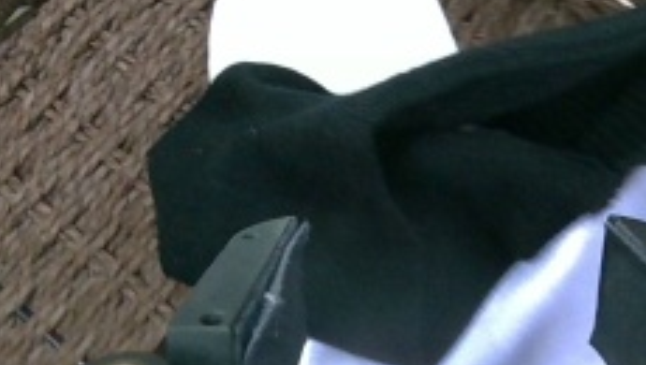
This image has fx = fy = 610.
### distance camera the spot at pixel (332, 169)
approx. 13.3 cm

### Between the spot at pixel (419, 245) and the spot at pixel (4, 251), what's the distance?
approx. 13.2 cm

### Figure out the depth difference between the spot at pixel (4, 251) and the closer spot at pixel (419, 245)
approx. 5.6 cm

